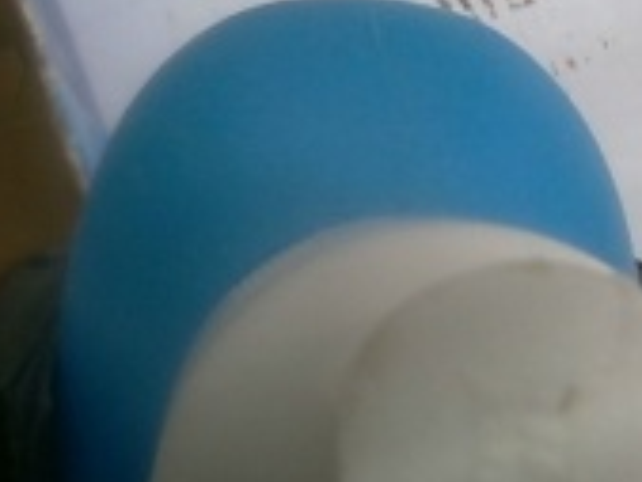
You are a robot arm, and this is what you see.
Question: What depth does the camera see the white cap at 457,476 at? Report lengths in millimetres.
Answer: The depth is 55 mm.

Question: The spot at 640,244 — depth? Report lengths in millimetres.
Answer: About 491 mm.

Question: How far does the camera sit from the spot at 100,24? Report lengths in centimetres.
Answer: It's roughly 42.9 cm from the lens.

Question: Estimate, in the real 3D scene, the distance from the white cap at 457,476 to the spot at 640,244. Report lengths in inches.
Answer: The distance is about 18.5 in.

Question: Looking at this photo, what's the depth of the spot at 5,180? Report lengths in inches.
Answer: Roughly 16.7 in from the viewpoint.

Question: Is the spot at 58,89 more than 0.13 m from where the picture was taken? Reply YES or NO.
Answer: YES

